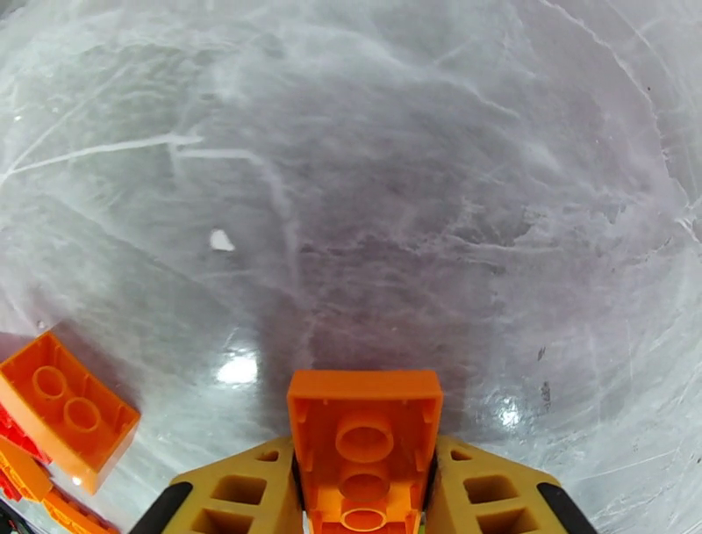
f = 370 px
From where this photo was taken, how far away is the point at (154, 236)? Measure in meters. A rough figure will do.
0.08
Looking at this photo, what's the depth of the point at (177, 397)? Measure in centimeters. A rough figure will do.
10
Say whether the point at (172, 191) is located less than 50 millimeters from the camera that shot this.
No
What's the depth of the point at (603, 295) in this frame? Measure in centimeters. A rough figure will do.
8
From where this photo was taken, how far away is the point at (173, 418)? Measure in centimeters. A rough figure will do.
10
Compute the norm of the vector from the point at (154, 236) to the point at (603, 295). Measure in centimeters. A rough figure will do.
12
